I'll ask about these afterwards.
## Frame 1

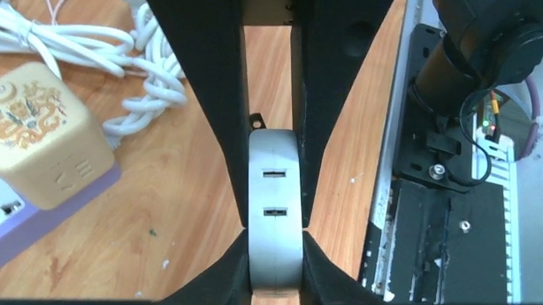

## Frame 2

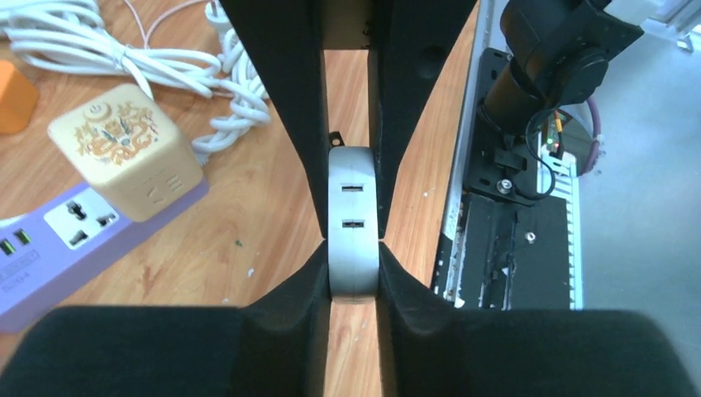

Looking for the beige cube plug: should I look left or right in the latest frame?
left

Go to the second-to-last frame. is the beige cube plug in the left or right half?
left

